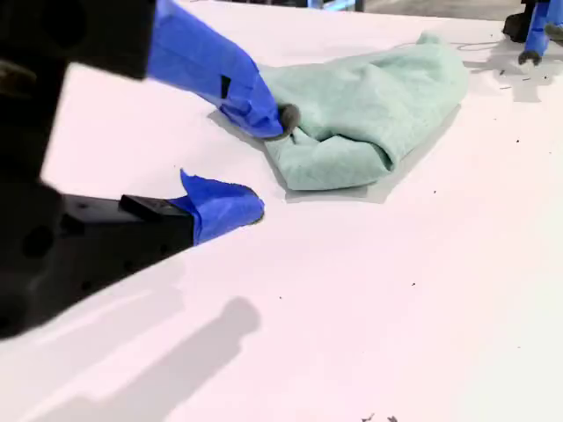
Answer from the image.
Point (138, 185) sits 22 cm from the camera.
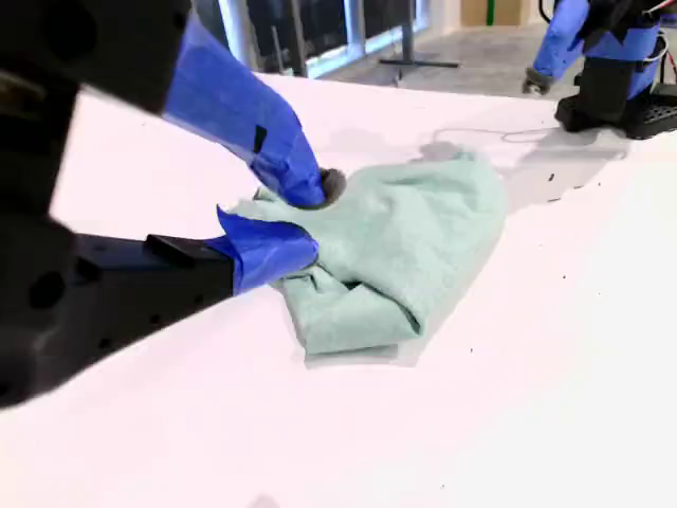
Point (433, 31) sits 351 cm from the camera.
